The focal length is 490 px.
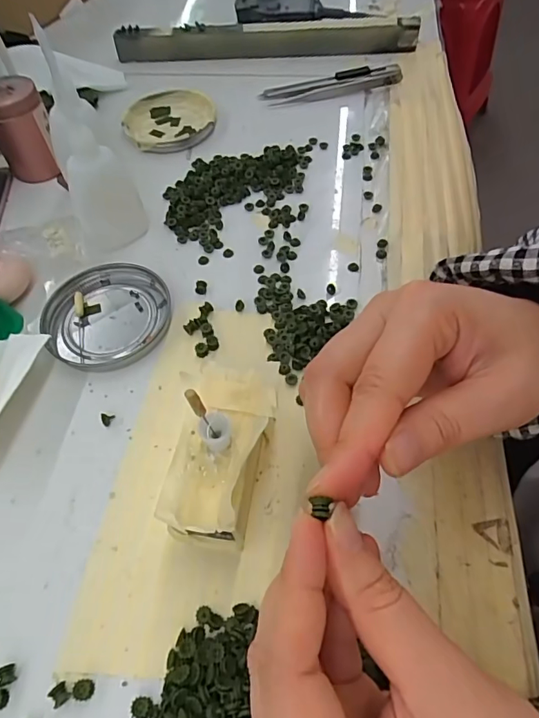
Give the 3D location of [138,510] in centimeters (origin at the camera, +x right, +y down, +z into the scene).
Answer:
(-6.5, 7.6, 24.5)

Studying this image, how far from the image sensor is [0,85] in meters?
0.355

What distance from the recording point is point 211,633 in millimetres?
213

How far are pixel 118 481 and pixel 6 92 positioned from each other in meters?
0.296

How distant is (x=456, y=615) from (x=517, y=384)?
109mm

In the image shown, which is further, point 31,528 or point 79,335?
point 79,335

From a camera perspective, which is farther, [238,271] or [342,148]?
[342,148]

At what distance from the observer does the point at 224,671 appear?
19.7 centimetres

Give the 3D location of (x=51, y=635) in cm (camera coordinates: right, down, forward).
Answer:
(-9.6, 12.2, 21.7)

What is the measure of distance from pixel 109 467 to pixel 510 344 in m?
0.201

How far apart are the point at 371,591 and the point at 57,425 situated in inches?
7.74

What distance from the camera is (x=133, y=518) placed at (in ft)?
0.799

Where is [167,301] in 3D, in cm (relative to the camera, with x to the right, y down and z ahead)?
(-6.6, -3.7, 31.4)

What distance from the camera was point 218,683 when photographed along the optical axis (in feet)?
0.640

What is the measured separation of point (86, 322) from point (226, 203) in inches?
5.39

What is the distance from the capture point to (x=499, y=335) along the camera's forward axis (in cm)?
18.2

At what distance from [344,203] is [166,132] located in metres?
0.177

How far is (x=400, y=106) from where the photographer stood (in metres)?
0.411

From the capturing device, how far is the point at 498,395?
0.569 ft

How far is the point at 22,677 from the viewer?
0.208 metres

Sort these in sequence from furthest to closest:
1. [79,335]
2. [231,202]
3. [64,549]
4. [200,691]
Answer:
[231,202] > [79,335] > [64,549] > [200,691]

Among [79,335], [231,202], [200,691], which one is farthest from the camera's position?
[231,202]
